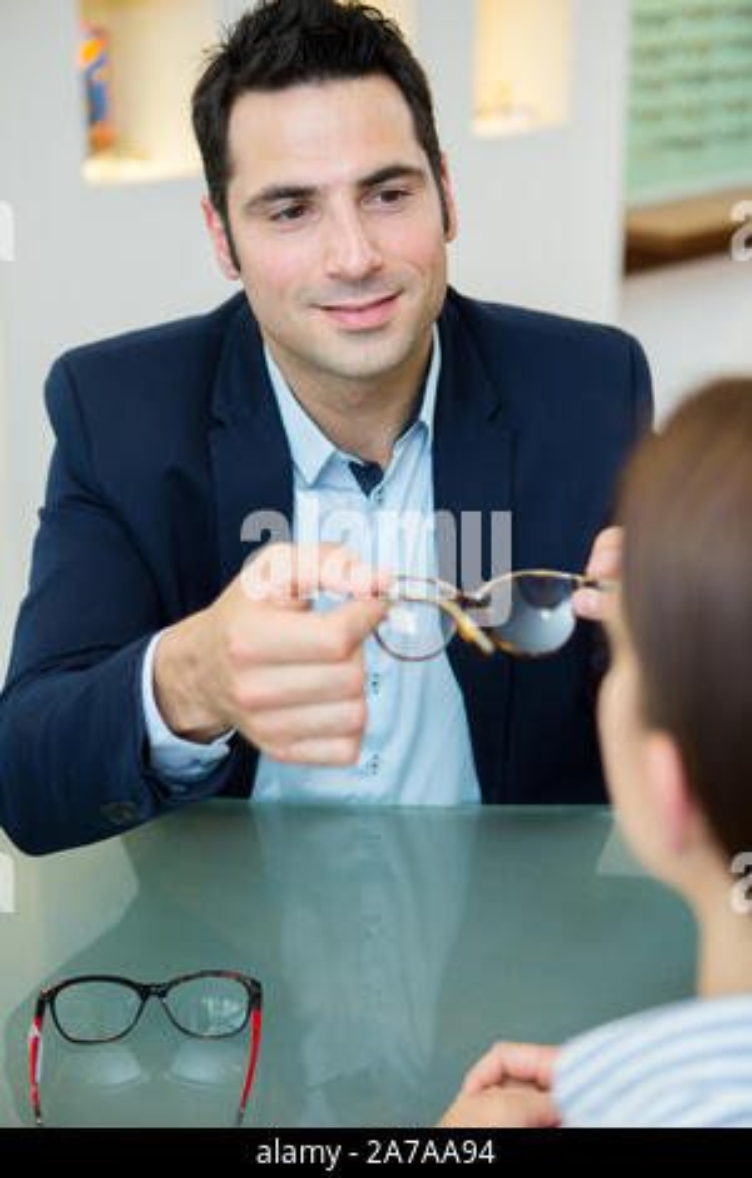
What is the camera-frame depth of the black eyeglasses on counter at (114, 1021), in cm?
111.1
